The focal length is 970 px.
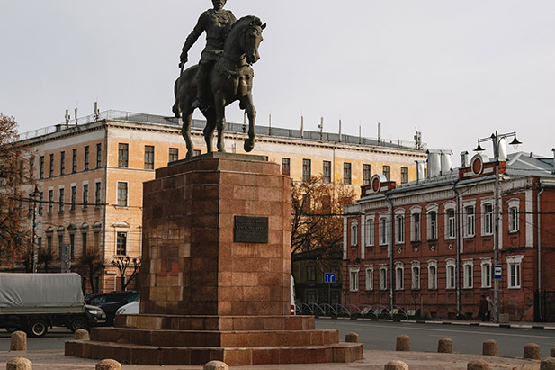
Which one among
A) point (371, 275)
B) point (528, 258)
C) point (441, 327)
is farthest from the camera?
point (371, 275)

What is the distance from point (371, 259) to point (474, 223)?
13.1 metres

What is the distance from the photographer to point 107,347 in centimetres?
1898

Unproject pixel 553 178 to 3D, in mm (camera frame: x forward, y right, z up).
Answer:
(56733, 16381, 381)

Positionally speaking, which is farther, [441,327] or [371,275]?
[371,275]

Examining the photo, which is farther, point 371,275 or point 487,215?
point 371,275

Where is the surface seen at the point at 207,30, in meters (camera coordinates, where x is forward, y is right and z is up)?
(21.07, -1.51, 3.34)

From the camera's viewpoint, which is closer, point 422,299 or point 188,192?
point 188,192

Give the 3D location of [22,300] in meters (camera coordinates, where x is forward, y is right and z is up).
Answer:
(36.96, -9.64, -4.37)

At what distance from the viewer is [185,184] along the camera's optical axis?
19.5 m

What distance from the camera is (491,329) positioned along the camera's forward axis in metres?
43.7

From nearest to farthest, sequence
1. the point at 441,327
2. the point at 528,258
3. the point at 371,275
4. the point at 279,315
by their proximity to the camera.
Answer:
the point at 279,315 → the point at 441,327 → the point at 528,258 → the point at 371,275

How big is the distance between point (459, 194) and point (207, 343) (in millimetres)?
46686

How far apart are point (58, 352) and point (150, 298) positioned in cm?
400

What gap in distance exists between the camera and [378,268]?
234 ft

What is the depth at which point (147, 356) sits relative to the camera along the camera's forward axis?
17.8 m

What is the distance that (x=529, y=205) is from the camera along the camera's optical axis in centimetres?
5613

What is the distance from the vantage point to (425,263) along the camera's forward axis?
65.6 meters

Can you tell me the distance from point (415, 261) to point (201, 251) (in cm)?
4904

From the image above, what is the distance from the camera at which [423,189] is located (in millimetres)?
66400

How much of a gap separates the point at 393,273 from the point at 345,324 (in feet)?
62.1

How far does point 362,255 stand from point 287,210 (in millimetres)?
54099

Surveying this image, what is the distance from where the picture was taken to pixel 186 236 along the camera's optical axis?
19.2 meters
